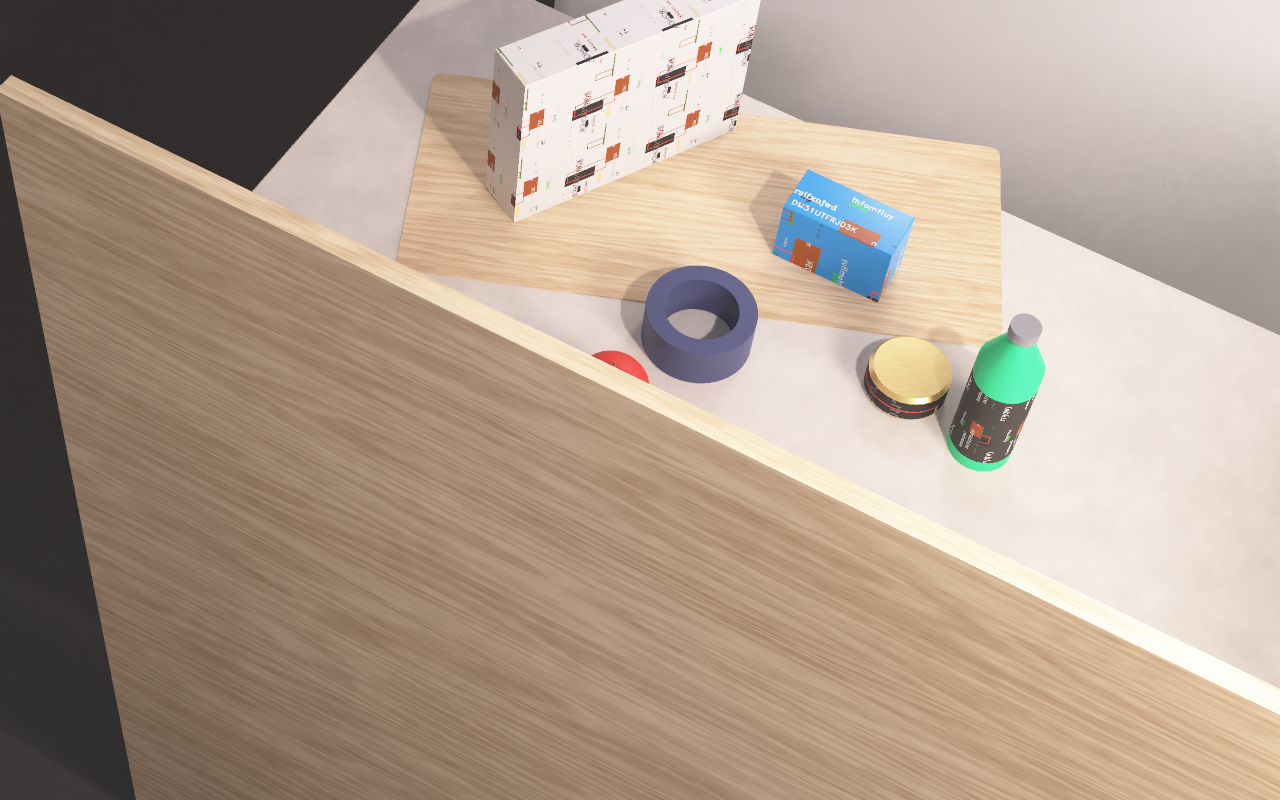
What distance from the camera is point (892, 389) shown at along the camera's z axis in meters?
2.159

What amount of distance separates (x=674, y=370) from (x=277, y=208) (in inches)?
22.68

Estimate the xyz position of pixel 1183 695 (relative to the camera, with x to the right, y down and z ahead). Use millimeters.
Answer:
(393, 213, 1571)

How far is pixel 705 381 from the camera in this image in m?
2.180

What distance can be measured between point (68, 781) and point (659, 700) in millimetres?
1223

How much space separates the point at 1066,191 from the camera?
2.732 meters

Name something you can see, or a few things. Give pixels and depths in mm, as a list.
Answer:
- bottle (998, 396): 2056 mm
- can (907, 377): 2170 mm

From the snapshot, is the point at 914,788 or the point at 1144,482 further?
the point at 1144,482

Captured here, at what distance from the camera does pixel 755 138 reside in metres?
2.384

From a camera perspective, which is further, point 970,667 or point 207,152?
point 207,152

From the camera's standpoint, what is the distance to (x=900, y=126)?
2789 millimetres

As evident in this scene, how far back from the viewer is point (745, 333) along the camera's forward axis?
216.3 cm

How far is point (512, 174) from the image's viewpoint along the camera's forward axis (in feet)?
7.311

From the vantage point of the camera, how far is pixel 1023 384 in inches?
80.46

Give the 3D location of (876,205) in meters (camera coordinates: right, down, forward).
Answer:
(0.244, -0.200, 2.240)

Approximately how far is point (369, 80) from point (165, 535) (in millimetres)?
550

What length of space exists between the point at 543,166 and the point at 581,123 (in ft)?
0.198
